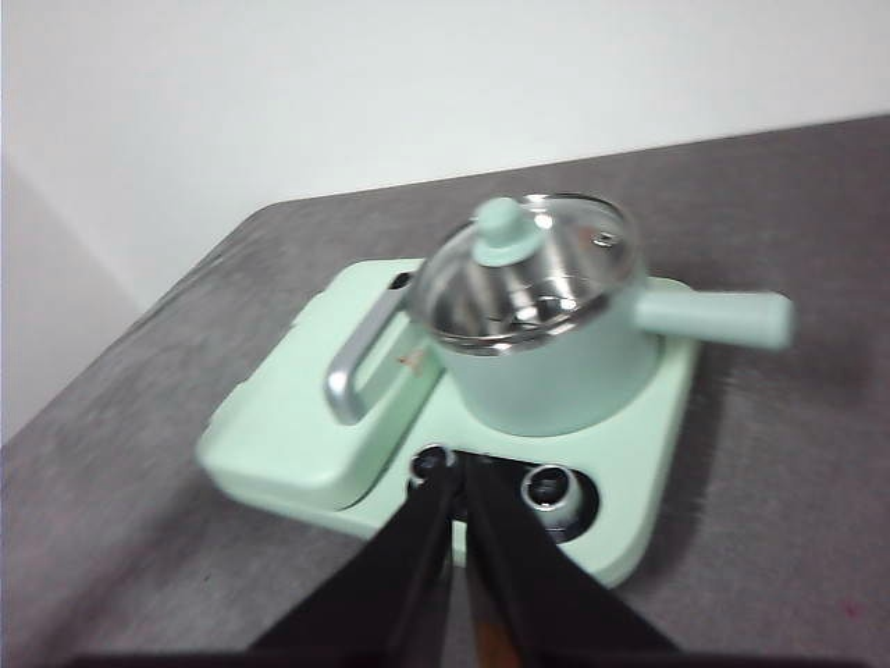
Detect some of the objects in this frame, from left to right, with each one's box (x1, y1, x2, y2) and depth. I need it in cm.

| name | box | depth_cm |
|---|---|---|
| mint green toy stove | [197, 260, 698, 586] | 46.2 |
| mint green pot | [325, 195, 794, 437] | 38.2 |
| clear pot lid | [407, 195, 638, 355] | 39.9 |

